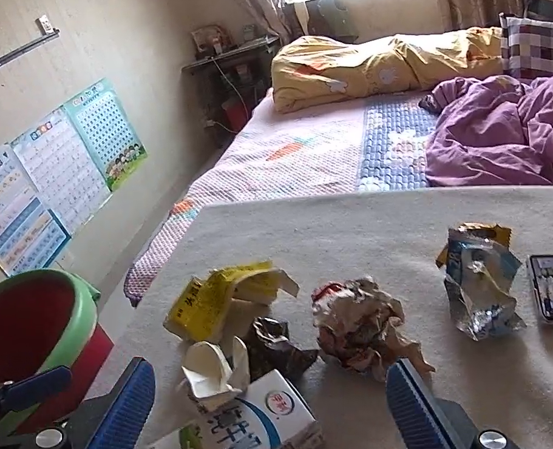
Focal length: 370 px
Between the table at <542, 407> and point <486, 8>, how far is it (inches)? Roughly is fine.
110in
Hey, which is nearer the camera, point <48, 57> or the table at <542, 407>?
The table at <542, 407>
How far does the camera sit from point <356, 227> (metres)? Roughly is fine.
0.40m
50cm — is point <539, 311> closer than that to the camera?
Yes
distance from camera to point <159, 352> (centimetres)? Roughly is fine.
33cm
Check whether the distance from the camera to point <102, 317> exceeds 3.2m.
No
